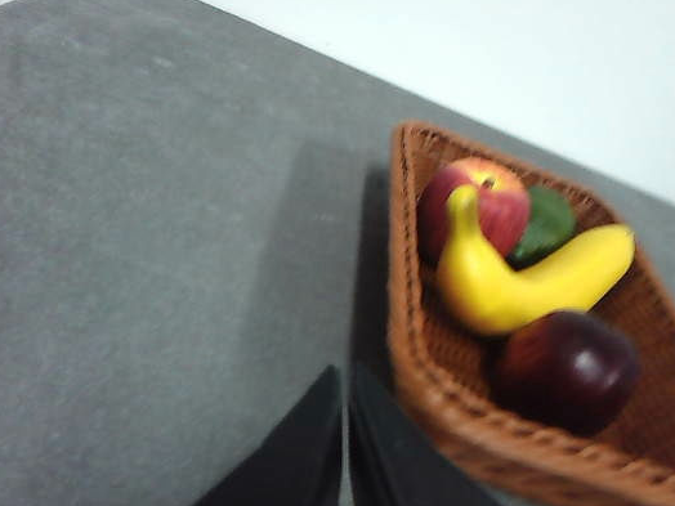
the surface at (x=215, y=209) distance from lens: 36.5 cm
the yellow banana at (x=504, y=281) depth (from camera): 31.5 cm
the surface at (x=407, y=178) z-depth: 35.6 cm
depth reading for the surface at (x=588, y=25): 65.7 cm
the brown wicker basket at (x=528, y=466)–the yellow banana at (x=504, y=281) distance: 10.2 cm
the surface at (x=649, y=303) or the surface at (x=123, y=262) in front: The surface at (x=123, y=262)
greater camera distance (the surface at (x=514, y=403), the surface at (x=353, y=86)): The surface at (x=353, y=86)
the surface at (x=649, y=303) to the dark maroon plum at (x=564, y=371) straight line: 13.6 cm
